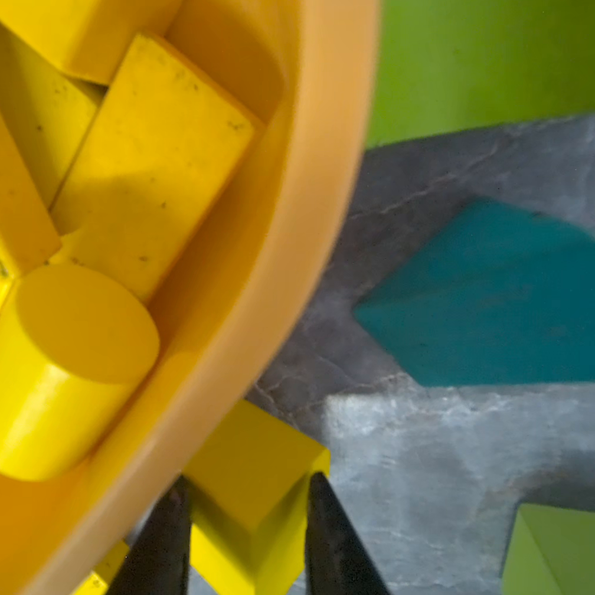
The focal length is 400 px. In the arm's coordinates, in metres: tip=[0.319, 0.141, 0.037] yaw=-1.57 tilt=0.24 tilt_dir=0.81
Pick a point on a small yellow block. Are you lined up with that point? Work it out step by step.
Small yellow block: at (244, 526)
Spot straight below the gripper: (244, 501)
Error right in the image ≈ 0.002 m
Error up in the image ≈ 0.004 m
Image right, in the arm's axes = (cos(yaw), sin(yaw)) = (cos(-1.57), sin(-1.57)) = (0.001, -1.000)
Image up, in the arm's axes = (-sin(yaw), cos(yaw)) = (1.000, 0.001)
Move = error right * image right + error up * image up = 0.002 * (0.001, -1.000) + 0.004 * (1.000, 0.001) = (0.004, -0.002) m
Goal = tip + move = (0.319, 0.141) + (0.004, -0.002) = (0.323, 0.139) m
Distance to move = sqrt(0.004^2 + (-0.002)^2) = 0.004 m
Lined up (within 0.02 m)? 0.004 < 0.02, so yes
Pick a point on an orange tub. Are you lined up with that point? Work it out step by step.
Orange tub: at (285, 273)
Spot straight below the gripper: (244, 501)
Error right in the image ≈ 0.011 m
Error up in the image ≈ 0.065 m
Image right, in the arm's axes = (cos(yaw), sin(yaw)) = (cos(-1.57), sin(-1.57)) = (0.001, -1.000)
Image up, in the arm's axes = (-sin(yaw), cos(yaw)) = (1.000, 0.001)
Move = error right * image right + error up * image up = 0.011 * (0.001, -1.000) + 0.065 * (1.000, 0.001) = (0.065, -0.011) m
Goal = tip + move = (0.319, 0.141) + (0.065, -0.011) = (0.384, 0.130) m
Distance to move = sqrt(0.065^2 + (-0.011)^2) = 0.066 m
Lined up (within 0.02 m)? 0.066 >= 0.02, so no
